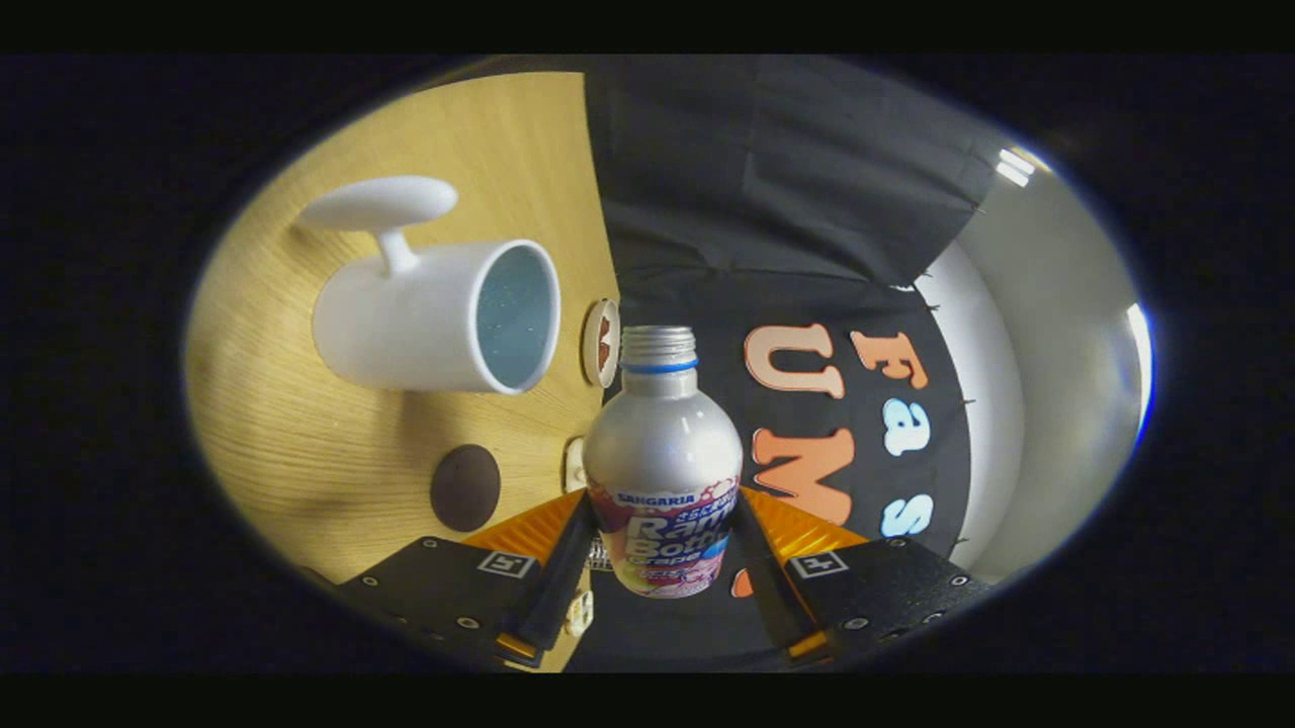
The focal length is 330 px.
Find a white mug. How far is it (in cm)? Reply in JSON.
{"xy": [433, 322], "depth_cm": 6.4}
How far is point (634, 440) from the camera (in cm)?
10.7
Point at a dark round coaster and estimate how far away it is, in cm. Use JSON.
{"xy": [465, 478], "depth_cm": 21.7}
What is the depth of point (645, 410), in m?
0.111
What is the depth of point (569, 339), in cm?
47.3
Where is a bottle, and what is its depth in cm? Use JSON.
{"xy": [663, 443], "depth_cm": 10.5}
